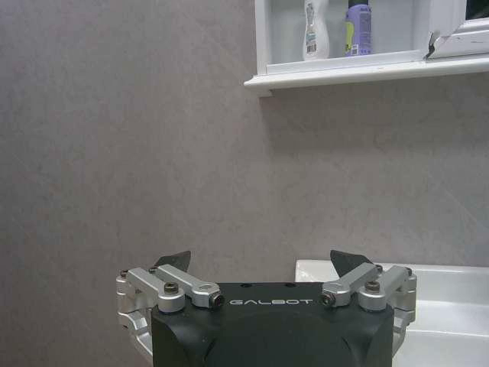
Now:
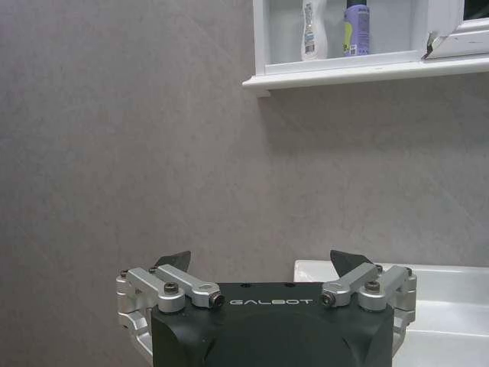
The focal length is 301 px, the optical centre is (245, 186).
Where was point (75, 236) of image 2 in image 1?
[76, 236]
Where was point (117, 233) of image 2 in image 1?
[118, 233]
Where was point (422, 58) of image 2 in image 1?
[424, 58]
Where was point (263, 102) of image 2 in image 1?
[264, 101]
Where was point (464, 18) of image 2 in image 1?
[466, 18]
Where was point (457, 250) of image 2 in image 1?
[458, 250]
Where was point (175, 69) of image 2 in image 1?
[176, 69]
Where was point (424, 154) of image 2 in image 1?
[425, 154]
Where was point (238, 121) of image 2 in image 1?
[240, 121]
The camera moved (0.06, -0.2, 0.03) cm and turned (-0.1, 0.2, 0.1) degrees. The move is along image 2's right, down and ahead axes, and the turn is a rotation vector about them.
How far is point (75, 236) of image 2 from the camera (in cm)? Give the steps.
In image 1: (76, 236)
Lens distortion: small
With the camera's turn undone = (76, 236) rotated by (0.1, -0.2, -0.1) degrees = (75, 236)
Parallax in x = 75 − 75 = 0 px, too small to triangulate
Depth ≈ 82.1 cm
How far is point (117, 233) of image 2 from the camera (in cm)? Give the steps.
In image 1: (118, 233)
Lens distortion: small
With the camera's turn undone = (118, 233) rotated by (0.1, -0.2, -0.1) degrees = (117, 233)
Parallax in x = 117 − 117 = 0 px, too small to triangulate
Depth ≈ 78.9 cm
